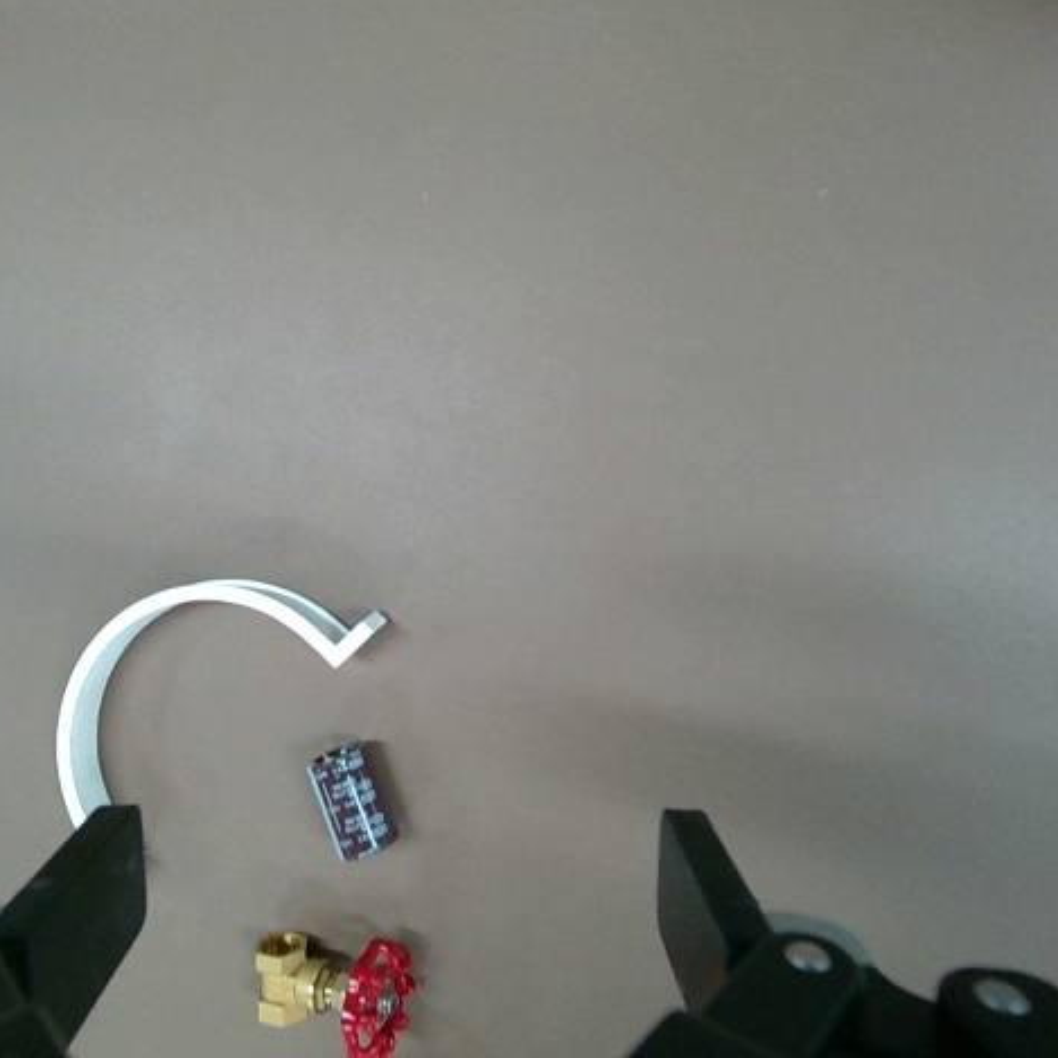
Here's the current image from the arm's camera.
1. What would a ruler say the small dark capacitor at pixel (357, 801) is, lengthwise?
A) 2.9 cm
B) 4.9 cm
B
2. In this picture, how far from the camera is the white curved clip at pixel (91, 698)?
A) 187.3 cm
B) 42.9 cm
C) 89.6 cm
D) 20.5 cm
B
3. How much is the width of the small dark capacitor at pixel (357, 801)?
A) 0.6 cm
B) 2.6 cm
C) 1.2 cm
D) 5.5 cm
B
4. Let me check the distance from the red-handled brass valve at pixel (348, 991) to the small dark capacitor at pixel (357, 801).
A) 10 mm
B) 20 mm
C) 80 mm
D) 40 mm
C
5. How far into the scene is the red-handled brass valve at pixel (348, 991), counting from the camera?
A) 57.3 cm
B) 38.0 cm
B
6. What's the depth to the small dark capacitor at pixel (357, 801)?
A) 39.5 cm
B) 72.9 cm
A
